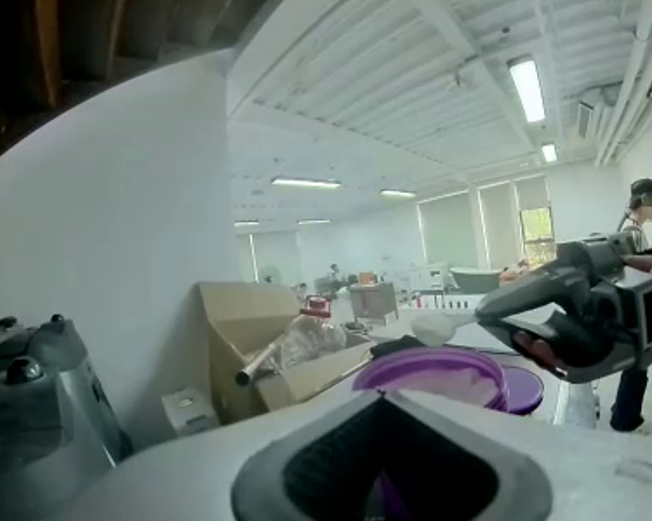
Of the scoop at [430, 330] and the tub at [435, 375], which sits deeper in the scene?
the tub

what is distance of the surface at [313, 250] to the camera
I need it in inches.
~214.5 inches

I'd like the distance from the camera to the surface at [230, 353]. I need it in inches.
~35.0 inches

Ranking the surface at [251, 28] and the surface at [611, 327] by distance from the camera, which comes out farther?
the surface at [251, 28]

Where along the depth axis is the surface at [183, 414], counting from the camera? I need it in inches.
~33.0 inches

